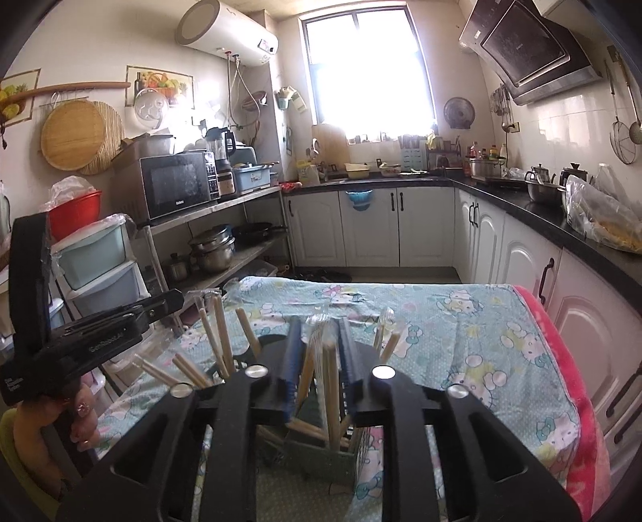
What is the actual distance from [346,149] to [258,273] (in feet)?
4.41

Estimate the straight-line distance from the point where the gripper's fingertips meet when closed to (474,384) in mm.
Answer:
301

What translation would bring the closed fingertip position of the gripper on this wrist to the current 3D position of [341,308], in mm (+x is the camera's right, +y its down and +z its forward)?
(47, 58, 398)

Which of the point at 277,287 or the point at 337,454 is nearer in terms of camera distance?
the point at 337,454

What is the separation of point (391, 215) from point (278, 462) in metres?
1.61

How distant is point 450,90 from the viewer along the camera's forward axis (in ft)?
4.97

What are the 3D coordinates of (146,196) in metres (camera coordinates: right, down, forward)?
(-0.671, -0.266, 0.763)

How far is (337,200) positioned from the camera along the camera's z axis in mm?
1699

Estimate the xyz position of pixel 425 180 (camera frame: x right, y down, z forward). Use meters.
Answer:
(0.708, -0.557, 1.463)

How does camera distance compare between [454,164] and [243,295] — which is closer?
[243,295]

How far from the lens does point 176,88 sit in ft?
3.63

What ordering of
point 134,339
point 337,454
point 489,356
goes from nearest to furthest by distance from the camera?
point 134,339
point 337,454
point 489,356

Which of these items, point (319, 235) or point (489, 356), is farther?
point (319, 235)

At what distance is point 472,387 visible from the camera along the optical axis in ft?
0.89

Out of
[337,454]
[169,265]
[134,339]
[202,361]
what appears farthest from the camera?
[169,265]

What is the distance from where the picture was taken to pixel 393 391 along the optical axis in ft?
0.23

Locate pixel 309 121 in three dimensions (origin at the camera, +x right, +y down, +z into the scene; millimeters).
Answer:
(-87, -1331, 2032)

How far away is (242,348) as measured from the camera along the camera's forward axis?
442mm

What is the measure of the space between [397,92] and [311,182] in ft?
3.95

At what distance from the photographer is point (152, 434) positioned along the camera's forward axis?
0.05 m

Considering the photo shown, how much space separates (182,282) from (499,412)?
133.0 cm

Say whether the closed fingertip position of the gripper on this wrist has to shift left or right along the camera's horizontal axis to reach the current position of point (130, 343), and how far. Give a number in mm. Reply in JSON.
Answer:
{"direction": "left", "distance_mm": 107}

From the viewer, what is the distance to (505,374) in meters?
0.27

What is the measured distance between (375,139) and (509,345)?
6.886 ft

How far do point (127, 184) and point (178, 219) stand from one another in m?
0.29

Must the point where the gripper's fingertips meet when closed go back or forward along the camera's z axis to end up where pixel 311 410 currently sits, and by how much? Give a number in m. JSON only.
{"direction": "forward", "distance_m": 0.078}

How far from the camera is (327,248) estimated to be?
188.0 centimetres
